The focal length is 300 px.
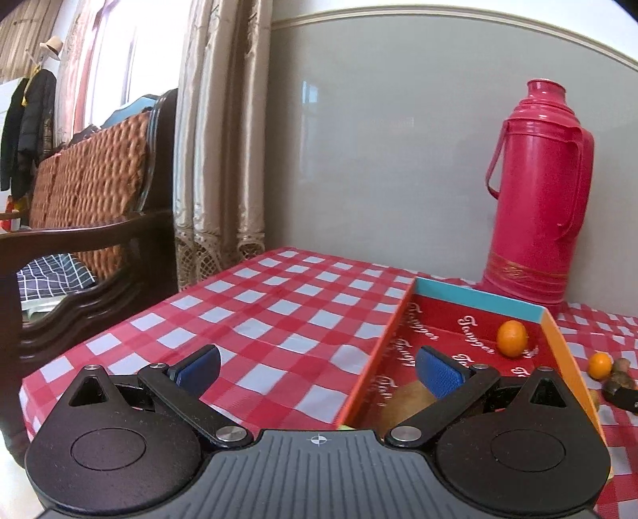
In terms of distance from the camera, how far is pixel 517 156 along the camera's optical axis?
0.326 meters

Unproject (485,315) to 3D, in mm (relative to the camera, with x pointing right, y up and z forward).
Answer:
(191, -46, 303)

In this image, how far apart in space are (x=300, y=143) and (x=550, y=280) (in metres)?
0.543

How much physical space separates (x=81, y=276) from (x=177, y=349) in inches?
26.58

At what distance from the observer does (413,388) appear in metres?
0.174

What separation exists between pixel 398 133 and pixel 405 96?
79mm

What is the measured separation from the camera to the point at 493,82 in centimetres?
39.6

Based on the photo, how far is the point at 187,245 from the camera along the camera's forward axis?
1.935 feet

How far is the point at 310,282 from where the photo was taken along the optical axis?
1.493ft

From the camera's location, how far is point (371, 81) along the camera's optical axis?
0.496 metres

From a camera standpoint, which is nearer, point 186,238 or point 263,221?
point 186,238

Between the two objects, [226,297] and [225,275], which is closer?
[226,297]

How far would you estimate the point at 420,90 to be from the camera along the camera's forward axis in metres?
0.463

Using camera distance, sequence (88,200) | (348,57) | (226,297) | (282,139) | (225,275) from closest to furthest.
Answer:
1. (226,297)
2. (225,275)
3. (348,57)
4. (282,139)
5. (88,200)

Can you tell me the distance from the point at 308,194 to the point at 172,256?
37.1cm

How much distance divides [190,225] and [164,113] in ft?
1.030

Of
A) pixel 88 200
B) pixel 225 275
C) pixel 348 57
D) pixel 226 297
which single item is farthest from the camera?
pixel 88 200

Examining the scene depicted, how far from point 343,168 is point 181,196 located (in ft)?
1.118

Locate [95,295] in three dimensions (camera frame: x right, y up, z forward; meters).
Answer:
(-0.520, -0.046, 0.551)

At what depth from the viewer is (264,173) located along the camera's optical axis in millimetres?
655

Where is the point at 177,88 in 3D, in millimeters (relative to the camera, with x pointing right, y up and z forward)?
(-355, 469, 576)

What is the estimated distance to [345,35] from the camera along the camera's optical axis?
1.578 ft

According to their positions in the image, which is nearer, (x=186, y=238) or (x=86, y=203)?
(x=186, y=238)
